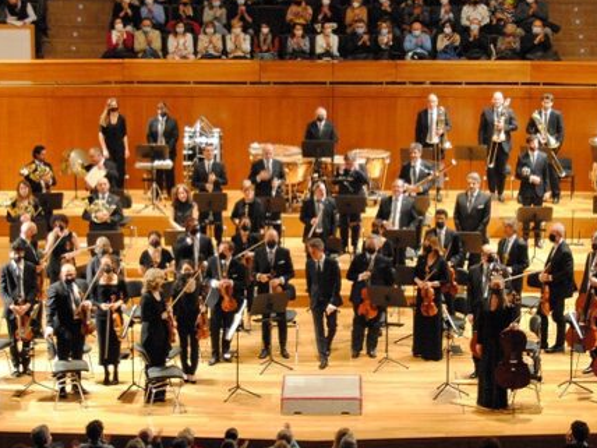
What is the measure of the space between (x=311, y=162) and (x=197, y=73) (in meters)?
2.26

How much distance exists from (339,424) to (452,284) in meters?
2.02

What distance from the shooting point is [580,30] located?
2197 centimetres

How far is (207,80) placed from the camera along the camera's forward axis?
65.6ft

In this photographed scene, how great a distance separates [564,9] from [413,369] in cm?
892

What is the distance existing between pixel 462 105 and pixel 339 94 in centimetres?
154

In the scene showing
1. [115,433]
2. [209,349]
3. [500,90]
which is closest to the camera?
[115,433]

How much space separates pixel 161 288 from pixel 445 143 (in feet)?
20.3

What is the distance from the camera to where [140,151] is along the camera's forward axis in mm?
17407

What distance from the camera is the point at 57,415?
13625 mm

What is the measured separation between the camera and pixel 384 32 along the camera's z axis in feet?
66.4

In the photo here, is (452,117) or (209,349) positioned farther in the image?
(452,117)

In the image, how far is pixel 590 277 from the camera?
1385cm

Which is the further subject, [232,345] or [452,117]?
[452,117]

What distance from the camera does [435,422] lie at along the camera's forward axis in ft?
43.9

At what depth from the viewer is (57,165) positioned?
20.2 metres

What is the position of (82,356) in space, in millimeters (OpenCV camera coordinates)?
(-1934, 1190, 14539)

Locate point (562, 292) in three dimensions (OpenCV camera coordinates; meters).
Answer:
(2.48, 0.64, 15.04)

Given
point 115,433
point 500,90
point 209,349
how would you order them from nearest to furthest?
point 115,433
point 209,349
point 500,90

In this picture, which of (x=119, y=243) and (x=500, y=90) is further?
(x=500, y=90)

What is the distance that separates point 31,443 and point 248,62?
26.8ft

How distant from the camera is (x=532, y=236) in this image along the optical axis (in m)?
17.7

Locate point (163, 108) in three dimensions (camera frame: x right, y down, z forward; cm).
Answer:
(-155, -133, 1855)
